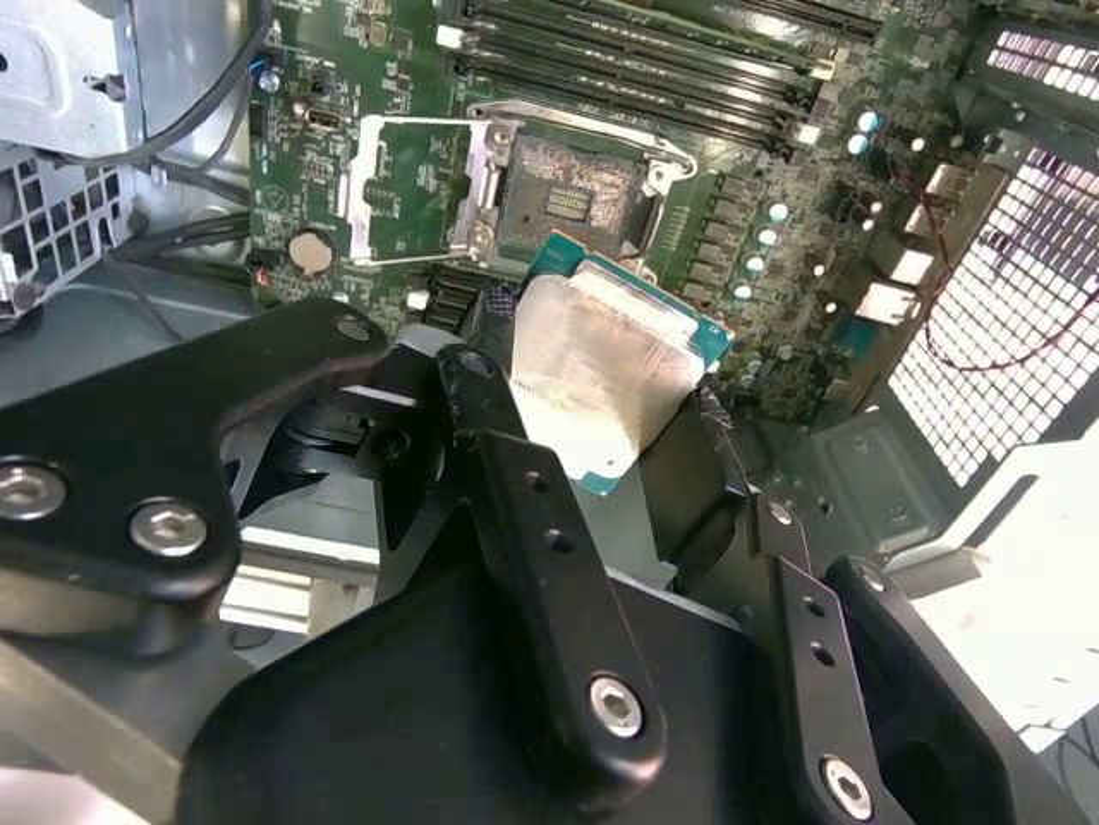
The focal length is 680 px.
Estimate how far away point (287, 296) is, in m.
0.342
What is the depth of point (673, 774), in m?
0.065
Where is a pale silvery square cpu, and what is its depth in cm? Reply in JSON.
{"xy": [593, 377], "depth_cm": 14.5}
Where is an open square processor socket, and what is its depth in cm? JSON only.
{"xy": [574, 196], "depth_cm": 30.6}
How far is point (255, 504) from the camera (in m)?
0.093
